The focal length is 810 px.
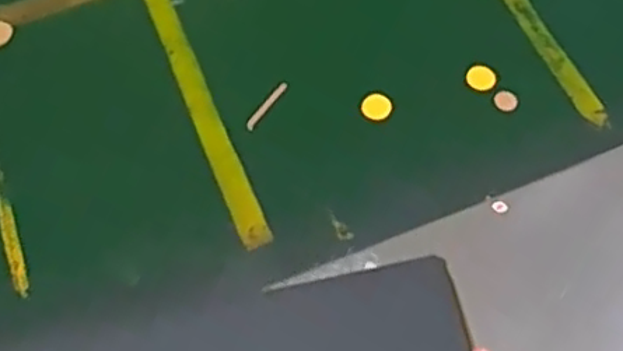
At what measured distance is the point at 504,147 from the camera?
2.730 ft

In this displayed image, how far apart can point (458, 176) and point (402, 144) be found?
7.3 cm

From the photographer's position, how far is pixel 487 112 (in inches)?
33.40

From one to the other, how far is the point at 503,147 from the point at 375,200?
0.14 metres

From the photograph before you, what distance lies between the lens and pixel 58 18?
2.894 ft

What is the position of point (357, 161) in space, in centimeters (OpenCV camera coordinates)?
(5.1, -1.5, 89.2)

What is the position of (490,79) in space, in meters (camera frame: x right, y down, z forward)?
(0.181, -0.097, 0.814)

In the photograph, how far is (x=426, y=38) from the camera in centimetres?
88.4

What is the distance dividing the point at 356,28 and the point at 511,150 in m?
0.22

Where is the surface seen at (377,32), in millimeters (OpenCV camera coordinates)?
(73, -158, 898)

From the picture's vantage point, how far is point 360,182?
0.89 meters

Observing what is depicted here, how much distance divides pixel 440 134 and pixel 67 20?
41.5 centimetres

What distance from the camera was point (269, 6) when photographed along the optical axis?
908 mm

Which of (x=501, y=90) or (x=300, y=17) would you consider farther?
(x=300, y=17)

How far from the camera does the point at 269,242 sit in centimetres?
74.3

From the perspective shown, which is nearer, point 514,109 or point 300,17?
point 514,109

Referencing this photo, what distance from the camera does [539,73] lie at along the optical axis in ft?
2.74

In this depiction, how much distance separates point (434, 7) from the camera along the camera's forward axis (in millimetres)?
883

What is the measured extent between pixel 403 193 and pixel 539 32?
0.22m

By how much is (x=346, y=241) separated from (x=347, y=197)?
0.11m

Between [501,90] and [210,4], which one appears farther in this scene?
[210,4]
